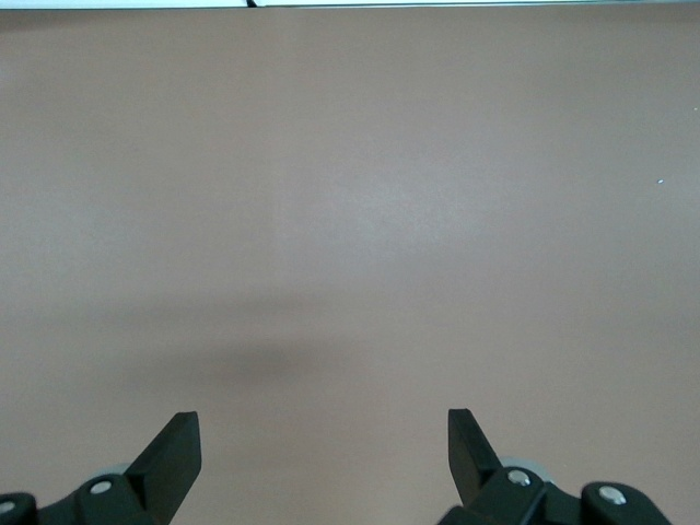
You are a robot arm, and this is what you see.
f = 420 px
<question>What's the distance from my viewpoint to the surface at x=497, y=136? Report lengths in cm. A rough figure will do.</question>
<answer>I'd estimate 62 centimeters.</answer>
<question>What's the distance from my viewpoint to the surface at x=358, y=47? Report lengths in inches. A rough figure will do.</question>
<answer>The surface at x=358, y=47 sits about 24 inches away.</answer>
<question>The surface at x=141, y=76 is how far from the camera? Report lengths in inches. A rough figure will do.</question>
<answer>I'd estimate 23 inches.</answer>
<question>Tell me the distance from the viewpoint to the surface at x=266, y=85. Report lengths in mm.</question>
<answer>It's roughly 601 millimeters from the lens.</answer>
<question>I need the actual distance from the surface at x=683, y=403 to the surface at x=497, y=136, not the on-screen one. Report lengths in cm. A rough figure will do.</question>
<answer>I'd say 50 centimeters.</answer>
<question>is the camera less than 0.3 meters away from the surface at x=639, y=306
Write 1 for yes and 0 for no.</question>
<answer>0</answer>
